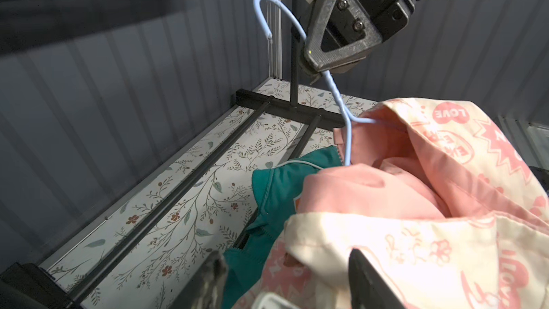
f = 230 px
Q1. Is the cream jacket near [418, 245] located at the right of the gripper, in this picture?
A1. yes

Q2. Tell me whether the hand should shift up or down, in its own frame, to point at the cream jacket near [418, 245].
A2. down

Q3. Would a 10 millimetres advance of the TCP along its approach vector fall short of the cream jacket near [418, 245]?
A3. yes

